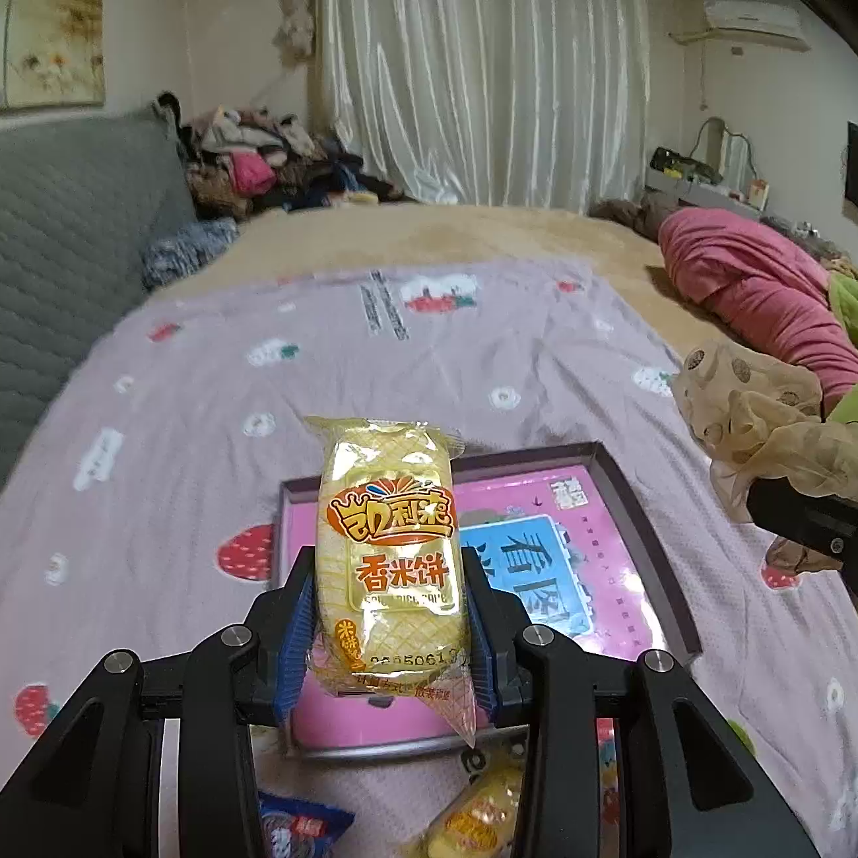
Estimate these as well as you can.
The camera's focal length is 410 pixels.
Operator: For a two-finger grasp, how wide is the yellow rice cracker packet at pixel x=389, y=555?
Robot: ~3.8 cm
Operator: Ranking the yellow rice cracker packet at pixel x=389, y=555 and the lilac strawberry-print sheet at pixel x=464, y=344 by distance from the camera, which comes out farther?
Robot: the lilac strawberry-print sheet
